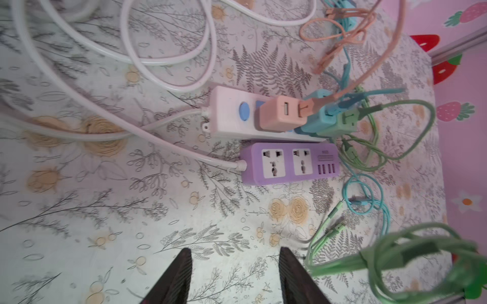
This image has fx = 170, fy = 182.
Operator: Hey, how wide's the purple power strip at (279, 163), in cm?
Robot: 4.8 centimeters
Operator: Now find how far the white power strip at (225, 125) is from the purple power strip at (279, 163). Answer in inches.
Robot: 3.3 inches
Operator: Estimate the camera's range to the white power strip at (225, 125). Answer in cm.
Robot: 19.1 centimeters
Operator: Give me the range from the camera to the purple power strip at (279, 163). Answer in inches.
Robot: 8.6 inches
